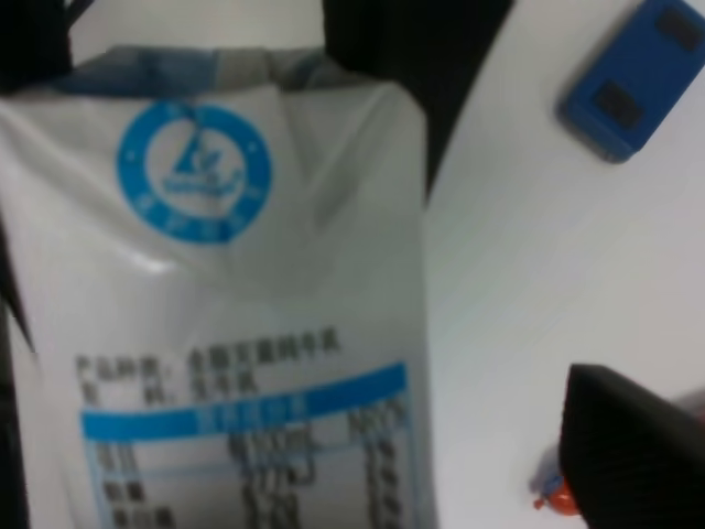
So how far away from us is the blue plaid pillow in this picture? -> There isn't a blue plaid pillow in this view.
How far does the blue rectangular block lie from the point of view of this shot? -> 14.6 in
